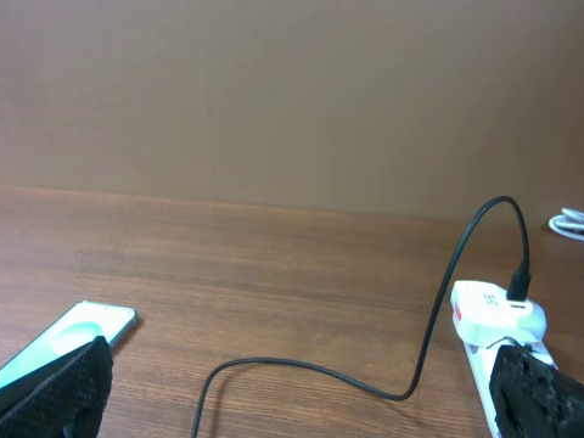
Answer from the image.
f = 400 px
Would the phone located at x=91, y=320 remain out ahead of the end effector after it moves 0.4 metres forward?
nope
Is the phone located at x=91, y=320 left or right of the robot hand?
left
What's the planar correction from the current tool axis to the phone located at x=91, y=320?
left: 0.201 metres, down: 0.172 metres
